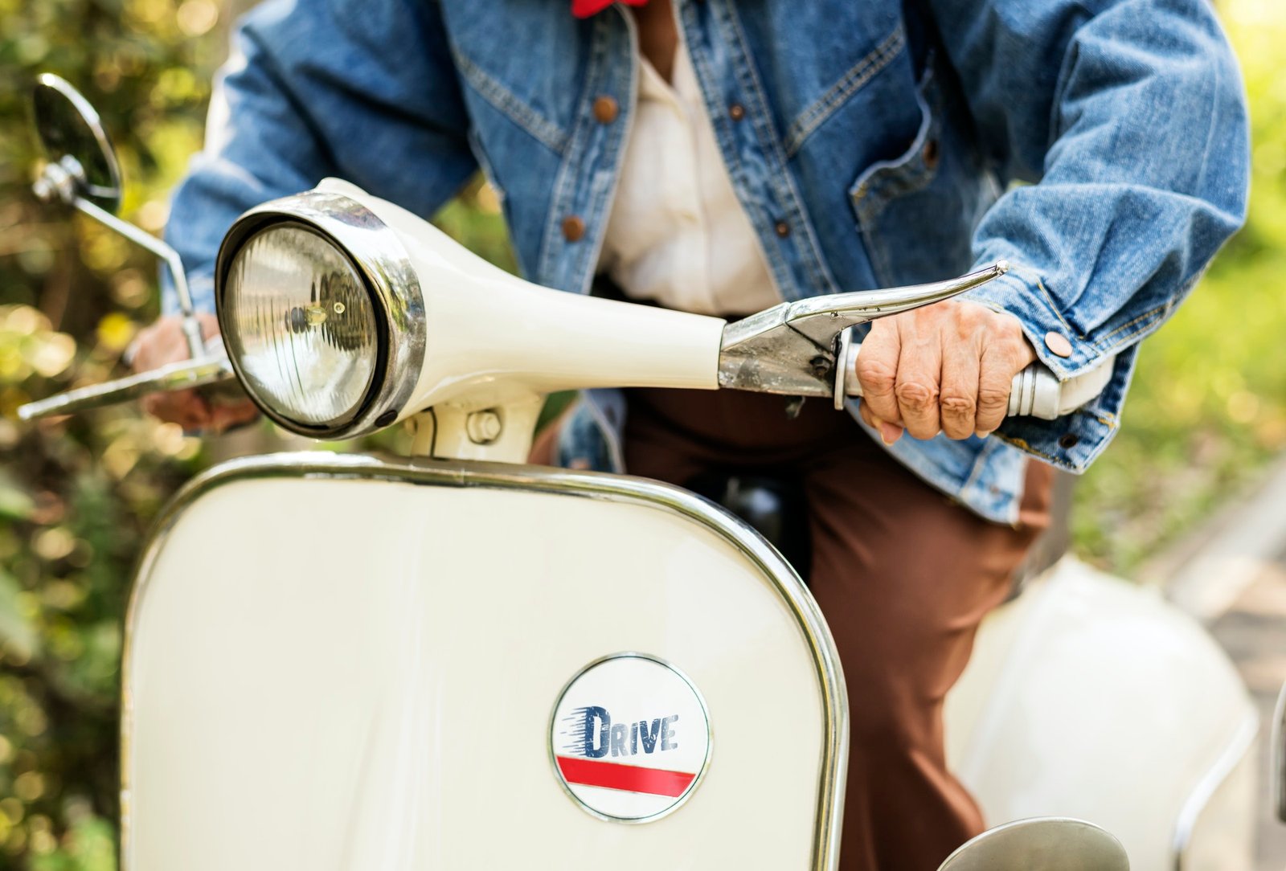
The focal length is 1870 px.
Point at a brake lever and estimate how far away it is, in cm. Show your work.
Location: (817, 334)
Endpoints: (719, 373), (1007, 262)
Apparent size = √((1007 − 719)² + (373 − 262)²) = 309 px
True size ≈ 15.3 cm
Distance = focal length × true size / apparent size = 1870 × 15.3 / 309 = 92.6 cm
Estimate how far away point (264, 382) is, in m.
0.946
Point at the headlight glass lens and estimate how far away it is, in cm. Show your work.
Location: (300, 324)
Endpoints: (272, 226), (331, 424)
Apparent size = √((331 − 272)² + (424 − 226)²) = 207 px
True size ≈ 10.2 cm
Distance = focal length × true size / apparent size = 1870 × 10.2 / 207 = 92.1 cm
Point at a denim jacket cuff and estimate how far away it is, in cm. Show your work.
Location: (1083, 357)
Endpoints: (1013, 267), (1091, 460)
Apparent size = √((1091 − 1013)² + (460 − 267)²) = 208 px
True size ≈ 10.8 cm
Distance = focal length × true size / apparent size = 1870 × 10.8 / 208 = 97.1 cm
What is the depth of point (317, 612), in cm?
97.7
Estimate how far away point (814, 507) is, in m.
1.191
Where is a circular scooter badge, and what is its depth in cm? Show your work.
Location: (630, 738)
Endpoints: (629, 821), (630, 652)
Apparent size = √((630 − 629)² + (821 − 652)²) = 169 px
True size ≈ 8.3 cm
Distance = focal length × true size / apparent size = 1870 × 8.3 / 169 = 91.8 cm
